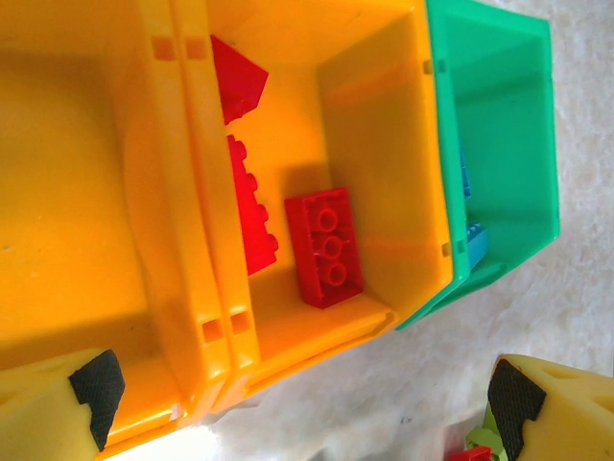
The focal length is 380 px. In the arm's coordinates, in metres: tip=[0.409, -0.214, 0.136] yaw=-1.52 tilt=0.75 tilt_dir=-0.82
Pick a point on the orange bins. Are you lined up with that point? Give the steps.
Orange bins: at (379, 144)
Spot straight below the gripper: (233, 334)
Gap right in the image ≈ 0.096 m
Gap up in the image ≈ 0.081 m
Image right, in the arm's axes = (cos(yaw), sin(yaw)) = (cos(-1.52), sin(-1.52)) = (0.051, -0.999)
Image up, in the arm's axes = (-sin(yaw), cos(yaw)) = (0.999, 0.051)
Move = gap right × image right + gap up × image up = 0.096 × (0.051, -0.999) + 0.081 × (0.999, 0.051) = (0.086, -0.092) m
Goal = tip + move = (0.409, -0.214) + (0.086, -0.092) = (0.495, -0.306) m
Distance to move = √(0.086² + (-0.092)²) = 0.126 m
Lined up (within 0.02 m)? 0.126 ≥ 0.02, so no
